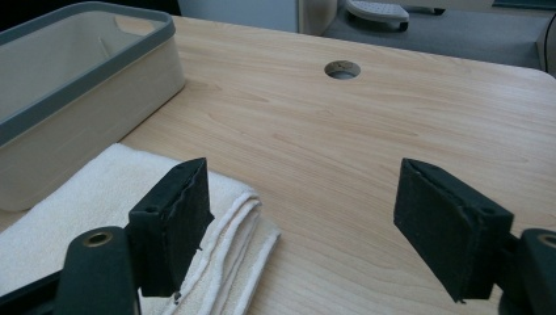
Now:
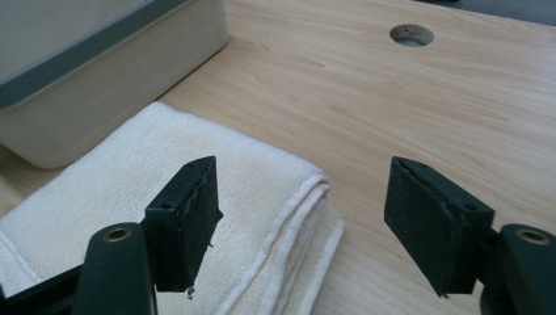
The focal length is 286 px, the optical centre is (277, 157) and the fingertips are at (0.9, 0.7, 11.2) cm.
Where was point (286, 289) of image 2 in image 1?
[226, 288]
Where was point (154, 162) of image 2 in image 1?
[112, 194]
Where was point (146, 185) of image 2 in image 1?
[105, 214]
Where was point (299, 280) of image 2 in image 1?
[237, 280]
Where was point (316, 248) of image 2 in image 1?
[252, 253]
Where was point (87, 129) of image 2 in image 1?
[53, 172]
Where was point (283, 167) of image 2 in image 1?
[220, 188]
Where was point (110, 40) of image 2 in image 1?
[74, 93]
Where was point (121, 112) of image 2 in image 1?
[85, 154]
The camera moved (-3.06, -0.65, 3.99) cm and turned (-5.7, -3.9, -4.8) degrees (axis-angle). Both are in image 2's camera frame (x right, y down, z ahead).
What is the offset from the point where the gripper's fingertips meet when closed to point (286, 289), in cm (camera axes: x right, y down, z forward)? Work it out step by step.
Match in image 1: (226, 288)
Lens distortion: small
Without the rotation = (226, 288) rotated by (5.7, 3.9, 4.8) degrees = (238, 250)
Shift in x = 238 - 286 = -48 px
Pixels from centre = 238 - 277 = -39 px
Depth = (focal length · move right - pixels from centre · move ahead) / shift = (286 · (-3.06) - (-39) · 3.99) / (-48) = (-875.16 - (-155.61)) / (-48) = -719.55 / (-48) = 15.0 cm
Right of the camera = (x - centre x) · depth / focal length = (286 - 277) · 15.0 / 286 = 0.5 cm
Down from the camera = (y - centre y) · depth / focal length = (289 - 157) · 15.0 / 286 = 6.9 cm
Offset = (right, down, depth) - fingertips = (0.5, 6.9, 15.0) - (0.9, 0.7, 11.2) = (-0.4, 6.2, 3.8) cm
Between the fingers? no
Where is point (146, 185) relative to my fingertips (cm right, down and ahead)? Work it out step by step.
Match in image 1: (105, 214)
Lens distortion: small, but the point shifts too little to triangulate reliably
Depth by eye ≈ 16.6 cm
Right of the camera = (x - centre x) · depth / focal length = (146 - 277) · 16.6 / 286 = -7.6 cm
Down from the camera = (y - centre y) · depth / focal length = (185 - 157) · 16.6 / 286 = 1.6 cm
Offset = (right, down, depth) - fingertips = (-7.6, 1.6, 16.6) - (0.9, 0.7, 11.2) = (-8.5, 0.9, 5.4) cm
Between the fingers? no
